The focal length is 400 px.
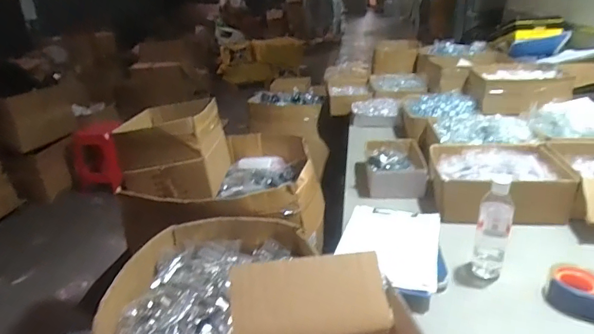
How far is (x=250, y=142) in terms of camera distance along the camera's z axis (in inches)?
59.00

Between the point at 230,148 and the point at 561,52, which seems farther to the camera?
the point at 561,52

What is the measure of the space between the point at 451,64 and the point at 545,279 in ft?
3.855

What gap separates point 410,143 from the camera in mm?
1387

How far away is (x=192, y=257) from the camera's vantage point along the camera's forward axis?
37.96 inches

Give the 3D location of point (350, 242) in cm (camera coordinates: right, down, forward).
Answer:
(12.7, 17.9, 95.7)

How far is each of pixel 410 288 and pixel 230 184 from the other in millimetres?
663

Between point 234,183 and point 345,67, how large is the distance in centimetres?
122.2

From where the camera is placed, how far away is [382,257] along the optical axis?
34.95 inches

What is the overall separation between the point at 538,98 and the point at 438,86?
430mm

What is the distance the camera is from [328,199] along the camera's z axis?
214.9 cm

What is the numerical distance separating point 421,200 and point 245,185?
0.525 m

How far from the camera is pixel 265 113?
2.084 meters

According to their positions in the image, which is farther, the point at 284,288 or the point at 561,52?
the point at 561,52

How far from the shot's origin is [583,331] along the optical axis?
770mm

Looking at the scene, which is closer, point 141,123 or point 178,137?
point 178,137

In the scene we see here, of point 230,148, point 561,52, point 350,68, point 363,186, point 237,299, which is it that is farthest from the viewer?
point 350,68

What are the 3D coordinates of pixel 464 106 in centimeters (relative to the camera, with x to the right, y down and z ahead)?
(64.4, -23.4, 154.1)

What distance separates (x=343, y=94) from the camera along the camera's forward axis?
6.395 feet

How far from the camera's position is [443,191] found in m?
1.085

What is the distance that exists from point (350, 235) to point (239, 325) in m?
0.463

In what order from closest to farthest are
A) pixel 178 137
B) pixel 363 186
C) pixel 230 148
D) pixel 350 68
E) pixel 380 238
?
pixel 380 238 < pixel 178 137 < pixel 363 186 < pixel 230 148 < pixel 350 68

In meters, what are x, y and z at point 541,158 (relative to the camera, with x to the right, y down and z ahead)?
(0.683, -0.025, 1.120)
